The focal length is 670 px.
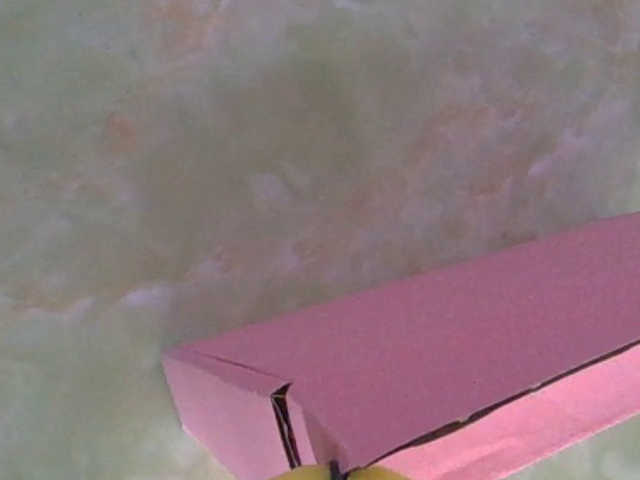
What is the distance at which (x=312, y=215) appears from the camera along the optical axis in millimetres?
254

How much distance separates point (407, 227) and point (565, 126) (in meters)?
0.10

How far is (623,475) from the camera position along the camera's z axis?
0.28 meters

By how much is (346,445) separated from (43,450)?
0.481 ft

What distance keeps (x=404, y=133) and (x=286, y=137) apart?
50 millimetres

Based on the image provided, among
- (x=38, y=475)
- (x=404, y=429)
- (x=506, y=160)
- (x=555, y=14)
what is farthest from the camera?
(x=555, y=14)

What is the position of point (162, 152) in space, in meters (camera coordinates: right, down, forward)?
(-0.056, -0.031, 0.239)

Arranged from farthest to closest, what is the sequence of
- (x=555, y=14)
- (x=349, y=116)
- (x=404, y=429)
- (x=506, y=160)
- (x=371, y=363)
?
1. (x=555, y=14)
2. (x=506, y=160)
3. (x=349, y=116)
4. (x=371, y=363)
5. (x=404, y=429)

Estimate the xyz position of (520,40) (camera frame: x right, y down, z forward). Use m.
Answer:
(0.091, -0.091, 0.304)

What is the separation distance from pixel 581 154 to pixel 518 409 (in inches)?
8.83

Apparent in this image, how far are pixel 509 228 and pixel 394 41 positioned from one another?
0.09m

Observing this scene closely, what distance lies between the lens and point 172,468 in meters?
0.22

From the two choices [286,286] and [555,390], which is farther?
[286,286]

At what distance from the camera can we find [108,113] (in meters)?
0.24

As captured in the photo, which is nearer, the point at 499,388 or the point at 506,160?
the point at 499,388

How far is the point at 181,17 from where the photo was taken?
9.90 inches

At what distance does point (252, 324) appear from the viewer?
232 mm

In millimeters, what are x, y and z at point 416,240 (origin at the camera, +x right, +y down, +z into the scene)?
(38, 0, 267)

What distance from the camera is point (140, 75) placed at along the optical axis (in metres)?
0.24

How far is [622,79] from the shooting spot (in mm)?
321

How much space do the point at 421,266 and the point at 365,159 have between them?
0.05 m

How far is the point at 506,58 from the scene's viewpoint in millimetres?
299

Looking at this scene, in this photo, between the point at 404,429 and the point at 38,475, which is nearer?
the point at 404,429
